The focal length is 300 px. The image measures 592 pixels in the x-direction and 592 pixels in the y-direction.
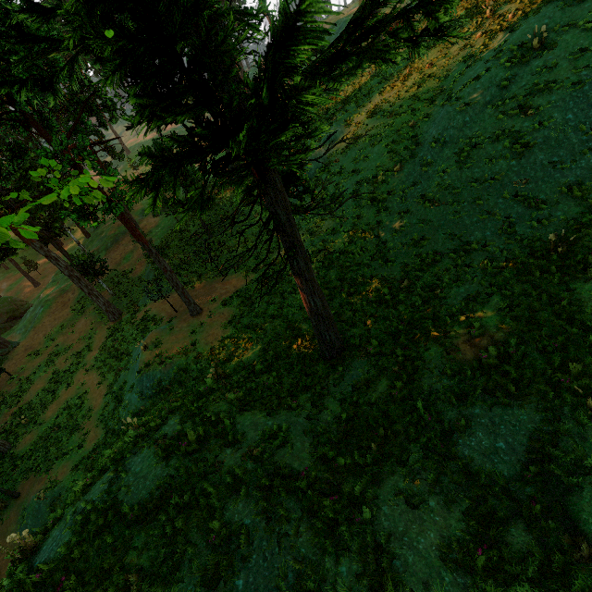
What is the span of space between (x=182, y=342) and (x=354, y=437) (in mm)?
13716

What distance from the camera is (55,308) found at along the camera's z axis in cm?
3250

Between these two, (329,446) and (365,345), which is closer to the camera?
(329,446)

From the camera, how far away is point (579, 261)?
8789 mm

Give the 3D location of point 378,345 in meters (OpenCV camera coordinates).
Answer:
(3.11, 1.86, 11.13)

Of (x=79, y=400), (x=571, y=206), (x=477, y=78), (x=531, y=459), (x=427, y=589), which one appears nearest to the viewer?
(x=427, y=589)

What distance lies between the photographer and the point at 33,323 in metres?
31.4

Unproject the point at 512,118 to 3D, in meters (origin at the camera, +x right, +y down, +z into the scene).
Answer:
(8.93, -7.29, 12.18)

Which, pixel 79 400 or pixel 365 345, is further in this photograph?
pixel 79 400

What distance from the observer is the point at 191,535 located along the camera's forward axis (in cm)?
605

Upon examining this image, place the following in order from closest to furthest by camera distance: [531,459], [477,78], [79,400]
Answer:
[531,459] < [477,78] < [79,400]

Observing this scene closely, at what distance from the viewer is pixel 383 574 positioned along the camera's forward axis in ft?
15.6

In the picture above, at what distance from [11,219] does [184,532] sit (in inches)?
259

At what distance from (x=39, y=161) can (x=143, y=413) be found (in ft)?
42.0

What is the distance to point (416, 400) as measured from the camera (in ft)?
27.9

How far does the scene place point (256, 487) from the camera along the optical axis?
6656 millimetres

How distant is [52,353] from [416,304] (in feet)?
103

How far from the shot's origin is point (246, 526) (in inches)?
233

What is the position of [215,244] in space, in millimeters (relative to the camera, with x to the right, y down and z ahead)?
(-7494, -4753, 27406)

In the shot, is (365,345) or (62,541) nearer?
(62,541)

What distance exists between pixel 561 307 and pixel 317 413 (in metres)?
7.34

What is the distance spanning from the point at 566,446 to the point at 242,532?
21.2 ft

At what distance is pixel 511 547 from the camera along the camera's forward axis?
4891mm
